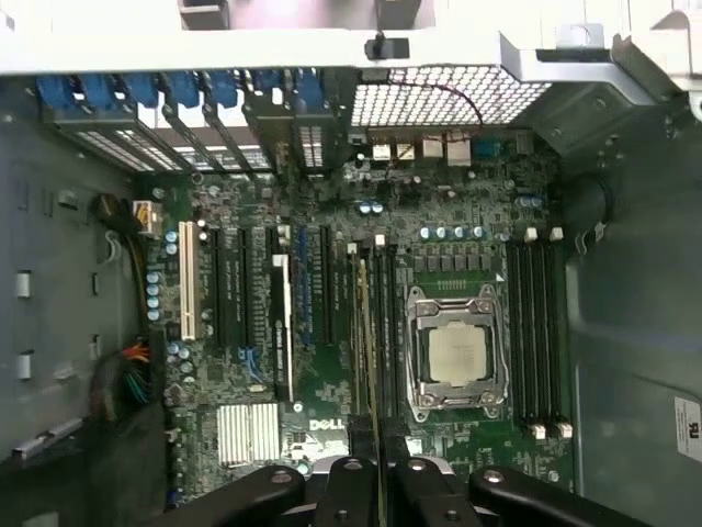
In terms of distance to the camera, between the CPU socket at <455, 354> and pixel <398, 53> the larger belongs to the CPU socket at <455, 354>.
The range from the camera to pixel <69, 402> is 9 inches.
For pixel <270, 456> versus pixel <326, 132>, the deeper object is pixel <270, 456>.
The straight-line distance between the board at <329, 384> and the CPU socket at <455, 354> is 4 inches.
